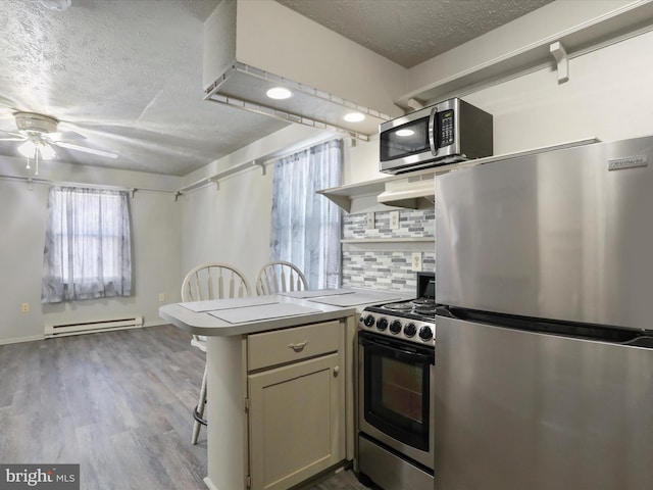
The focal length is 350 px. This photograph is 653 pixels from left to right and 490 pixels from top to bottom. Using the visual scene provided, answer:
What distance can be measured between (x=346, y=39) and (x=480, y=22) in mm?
714

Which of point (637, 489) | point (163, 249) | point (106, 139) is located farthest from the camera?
point (163, 249)

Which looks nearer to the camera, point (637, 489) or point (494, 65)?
point (637, 489)

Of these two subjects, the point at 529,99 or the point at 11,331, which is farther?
the point at 11,331

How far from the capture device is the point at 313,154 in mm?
3086

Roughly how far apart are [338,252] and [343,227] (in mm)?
211

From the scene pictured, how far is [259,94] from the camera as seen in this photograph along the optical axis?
1857 mm

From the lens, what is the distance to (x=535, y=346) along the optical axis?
112 cm

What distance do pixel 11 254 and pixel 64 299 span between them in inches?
33.2

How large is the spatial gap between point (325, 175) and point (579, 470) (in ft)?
7.80

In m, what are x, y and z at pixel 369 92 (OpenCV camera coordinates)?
(0.26, -0.92, 2.13)

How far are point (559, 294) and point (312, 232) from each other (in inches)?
84.3

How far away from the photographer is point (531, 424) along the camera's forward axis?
1.14m

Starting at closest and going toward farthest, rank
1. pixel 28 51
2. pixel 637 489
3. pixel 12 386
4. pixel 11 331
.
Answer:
pixel 637 489
pixel 28 51
pixel 12 386
pixel 11 331

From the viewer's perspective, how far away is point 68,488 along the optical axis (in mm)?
1755

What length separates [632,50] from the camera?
1499 mm

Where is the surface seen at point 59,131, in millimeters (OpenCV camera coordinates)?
(-2657, -1133, 3502)

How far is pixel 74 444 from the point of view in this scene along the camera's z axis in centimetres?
213

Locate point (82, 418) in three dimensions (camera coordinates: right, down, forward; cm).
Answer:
(-172, 122, 247)

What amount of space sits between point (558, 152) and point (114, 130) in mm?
3833

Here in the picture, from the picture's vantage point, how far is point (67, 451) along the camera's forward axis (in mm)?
2053

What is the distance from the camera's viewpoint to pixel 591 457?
102cm

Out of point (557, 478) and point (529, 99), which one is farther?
point (529, 99)
